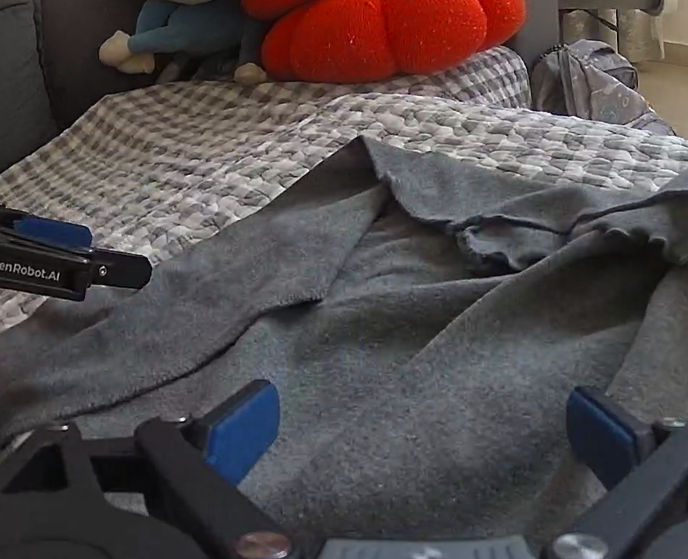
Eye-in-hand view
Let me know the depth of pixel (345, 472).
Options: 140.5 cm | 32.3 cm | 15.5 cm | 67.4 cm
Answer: 15.5 cm
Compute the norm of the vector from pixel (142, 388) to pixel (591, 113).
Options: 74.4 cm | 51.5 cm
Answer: 74.4 cm
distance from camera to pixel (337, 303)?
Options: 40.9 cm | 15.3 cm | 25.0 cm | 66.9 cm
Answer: 25.0 cm
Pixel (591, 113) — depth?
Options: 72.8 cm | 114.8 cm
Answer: 72.8 cm
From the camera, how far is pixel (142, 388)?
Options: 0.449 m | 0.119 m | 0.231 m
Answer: 0.231 m
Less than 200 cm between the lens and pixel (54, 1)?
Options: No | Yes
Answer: Yes
